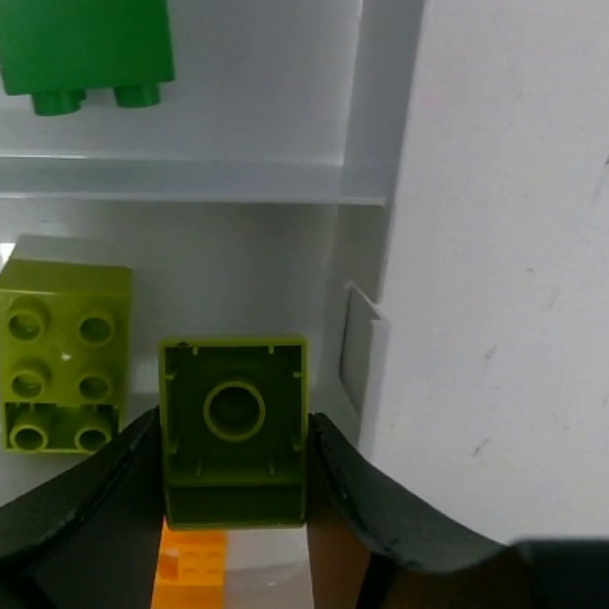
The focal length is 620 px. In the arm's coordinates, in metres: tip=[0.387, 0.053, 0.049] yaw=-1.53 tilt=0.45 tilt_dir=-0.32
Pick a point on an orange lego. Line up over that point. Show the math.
Orange lego: at (190, 567)
Where the gripper would land: (235, 420)
Gap right in the image ≈ -0.013 m
Gap up in the image ≈ -0.080 m
Image right, in the arm's axes = (cos(yaw), sin(yaw)) = (cos(-1.53), sin(-1.53)) = (0.041, -0.999)
Image up, in the arm's axes = (-sin(yaw), cos(yaw)) = (0.999, 0.041)
Move = gap right * image right + gap up * image up = -0.013 * (0.041, -0.999) + (-0.080) * (0.999, 0.041) = (-0.080, 0.010) m
New position = tip + move = (0.387, 0.053) + (-0.080, 0.010) = (0.307, 0.063) m
Length of the move = sqrt((-0.080)^2 + 0.010^2) = 0.081 m
Lined up before the move (within 0.02 m)? 0.081 >= 0.02, so no
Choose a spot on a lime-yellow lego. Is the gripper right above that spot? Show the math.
Lime-yellow lego: at (233, 415)
Where the gripper would land: (235, 420)
Gap right in the image ≈ -0.002 m
Gap up in the image ≈ 0.007 m
Image right, in the arm's axes = (cos(yaw), sin(yaw)) = (cos(-1.53), sin(-1.53)) = (0.041, -0.999)
Image up, in the arm's axes = (-sin(yaw), cos(yaw)) = (0.999, 0.041)
Move = gap right * image right + gap up * image up = -0.002 * (0.041, -0.999) + 0.007 * (0.999, 0.041) = (0.007, 0.002) m
New position = tip + move = (0.387, 0.053) + (0.007, 0.002) = (0.394, 0.055) m
Length of the move = sqrt(0.007^2 + 0.002^2) = 0.007 m
Lined up (within 0.02 m)? 0.007 < 0.02, so yes
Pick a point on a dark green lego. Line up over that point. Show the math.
Dark green lego: at (77, 35)
Where the gripper would land: (235, 420)
Gap right in the image ≈ -0.028 m
Gap up in the image ≈ 0.084 m
Image right, in the arm's axes = (cos(yaw), sin(yaw)) = (cos(-1.53), sin(-1.53)) = (0.041, -0.999)
Image up, in the arm's axes = (-sin(yaw), cos(yaw)) = (0.999, 0.041)
Move = gap right * image right + gap up * image up = -0.028 * (0.041, -0.999) + 0.084 * (0.999, 0.041) = (0.083, 0.031) m
New position = tip + move = (0.387, 0.053) + (0.083, 0.031) = (0.470, 0.084) m
Length of the move = sqrt(0.083^2 + 0.031^2) = 0.089 m
Lined up before the move (within 0.02 m)? 0.089 >= 0.02, so no
